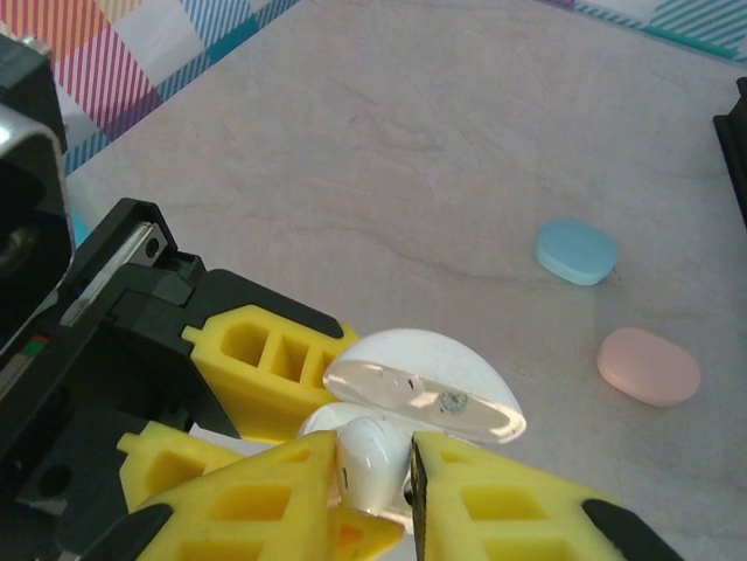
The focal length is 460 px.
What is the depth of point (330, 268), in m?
0.403
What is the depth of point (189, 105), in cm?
54.4
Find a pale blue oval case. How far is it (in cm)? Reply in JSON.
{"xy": [578, 250], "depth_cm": 34.4}
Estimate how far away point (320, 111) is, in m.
0.500
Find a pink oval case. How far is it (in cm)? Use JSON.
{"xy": [648, 366], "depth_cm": 29.7}
